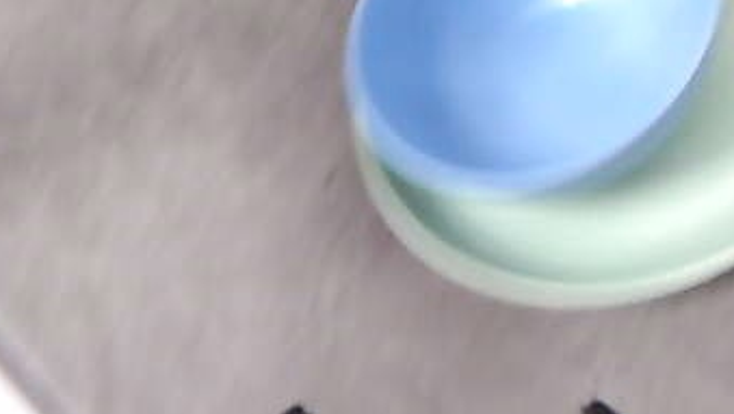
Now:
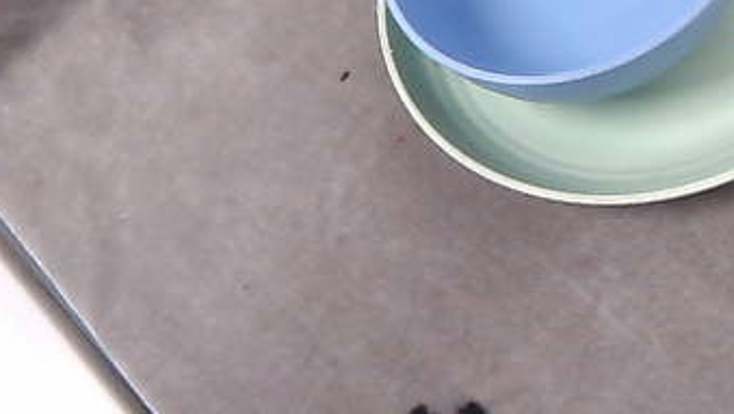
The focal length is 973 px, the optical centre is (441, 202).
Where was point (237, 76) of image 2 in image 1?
[225, 185]
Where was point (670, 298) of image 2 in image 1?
[669, 388]
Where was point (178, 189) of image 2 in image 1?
[172, 303]
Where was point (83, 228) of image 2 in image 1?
[79, 348]
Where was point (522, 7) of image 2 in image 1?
[501, 101]
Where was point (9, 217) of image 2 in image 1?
[6, 341]
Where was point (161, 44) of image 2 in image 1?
[149, 157]
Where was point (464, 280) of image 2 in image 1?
[461, 380]
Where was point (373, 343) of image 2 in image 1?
out of view
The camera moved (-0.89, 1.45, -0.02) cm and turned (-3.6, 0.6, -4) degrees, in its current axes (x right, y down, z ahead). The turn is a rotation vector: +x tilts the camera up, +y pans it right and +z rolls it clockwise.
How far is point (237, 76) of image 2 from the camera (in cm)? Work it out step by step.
Same point in image 1: (225, 185)
Lens distortion: small
Corrected for the turn = (225, 185) rotated by (3.6, -0.6, 4) degrees = (217, 108)
Shift in y = 108 - 76 = 32 px
Pixels from centre = 108 - 202 = -94 px
Depth = (focal length * move down - pixels from centre * move ahead) / shift = (973 * 1.45 - (-94) * (-0.02)) / 32 = (1410.85 - 1.88) / 32 = 1408.97 / 32 = 44.0 cm
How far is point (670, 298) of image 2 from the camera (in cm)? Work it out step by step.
Same point in image 1: (669, 388)
Lens distortion: small
Corrected for the turn = (669, 388) rotated by (3.6, -0.6, 4) degrees = (645, 340)
Shift in y = 340 - 298 = 42 px
Pixels from centre = 340 - 202 = 138 px
Depth = (focal length * move down - pixels from centre * move ahead) / shift = (973 * 1.45 - 138 * (-0.02)) / 42 = (1410.85 - (-2.76)) / 42 = 1413.61 / 42 = 33.7 cm
